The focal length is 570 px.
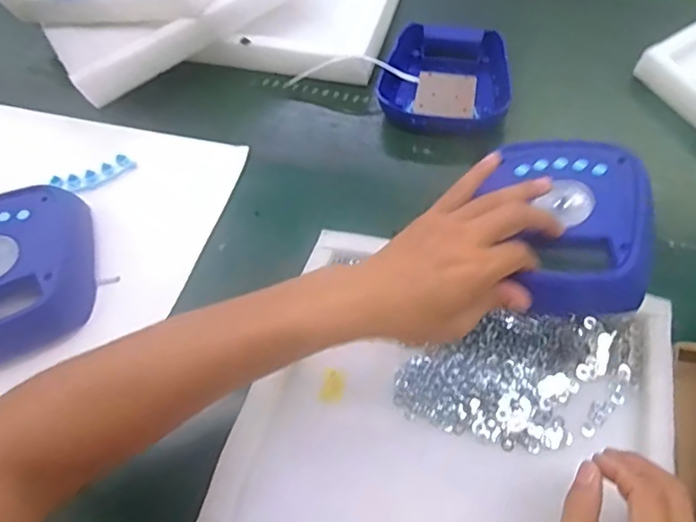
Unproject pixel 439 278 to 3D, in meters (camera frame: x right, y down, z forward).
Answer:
(0.067, 0.012, 0.403)

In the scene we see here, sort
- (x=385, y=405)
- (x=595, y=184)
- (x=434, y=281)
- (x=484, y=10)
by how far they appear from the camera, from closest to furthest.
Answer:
(x=434, y=281) → (x=595, y=184) → (x=385, y=405) → (x=484, y=10)

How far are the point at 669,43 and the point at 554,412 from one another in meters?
0.522

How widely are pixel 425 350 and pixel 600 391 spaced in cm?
16.4

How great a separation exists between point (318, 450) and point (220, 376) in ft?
0.470

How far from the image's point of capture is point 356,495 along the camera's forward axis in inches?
19.47

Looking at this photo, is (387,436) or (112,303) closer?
(387,436)

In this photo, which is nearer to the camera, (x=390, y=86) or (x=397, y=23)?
(x=390, y=86)

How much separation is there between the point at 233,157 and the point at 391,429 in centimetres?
36.6

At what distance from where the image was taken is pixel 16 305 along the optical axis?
1.963 ft

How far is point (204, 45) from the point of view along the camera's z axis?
29.65 inches

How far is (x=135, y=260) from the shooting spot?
25.77 inches

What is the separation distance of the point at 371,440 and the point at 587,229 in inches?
10.18

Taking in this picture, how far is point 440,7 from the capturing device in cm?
79.2

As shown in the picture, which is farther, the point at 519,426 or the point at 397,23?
the point at 397,23

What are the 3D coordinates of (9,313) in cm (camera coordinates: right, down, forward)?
(-30.0, 4.3, 59.5)

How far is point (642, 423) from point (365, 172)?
40.6 cm

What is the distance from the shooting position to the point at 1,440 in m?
0.390

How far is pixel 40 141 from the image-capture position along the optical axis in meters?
0.728

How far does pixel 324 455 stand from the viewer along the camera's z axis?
0.509 m

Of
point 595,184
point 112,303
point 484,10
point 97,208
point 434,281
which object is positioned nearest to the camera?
point 434,281

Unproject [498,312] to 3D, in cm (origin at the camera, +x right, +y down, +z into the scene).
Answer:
(14.7, 4.9, 53.8)

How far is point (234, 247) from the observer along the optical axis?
0.647 m
